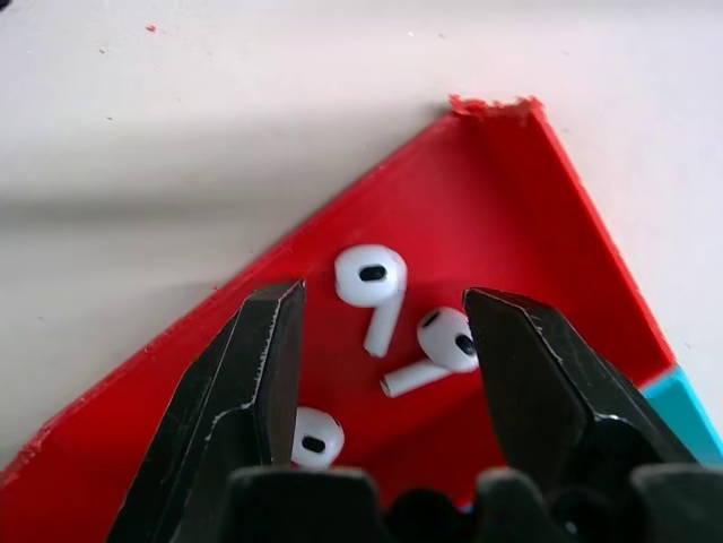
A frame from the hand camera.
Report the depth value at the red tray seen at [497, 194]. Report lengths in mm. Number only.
106

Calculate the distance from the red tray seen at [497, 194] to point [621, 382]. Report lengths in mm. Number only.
53

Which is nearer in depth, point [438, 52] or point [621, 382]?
point [621, 382]

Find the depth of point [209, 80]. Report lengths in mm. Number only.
99

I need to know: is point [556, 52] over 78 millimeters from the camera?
Yes.

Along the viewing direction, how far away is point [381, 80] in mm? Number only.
103

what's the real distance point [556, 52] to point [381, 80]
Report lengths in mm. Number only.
42

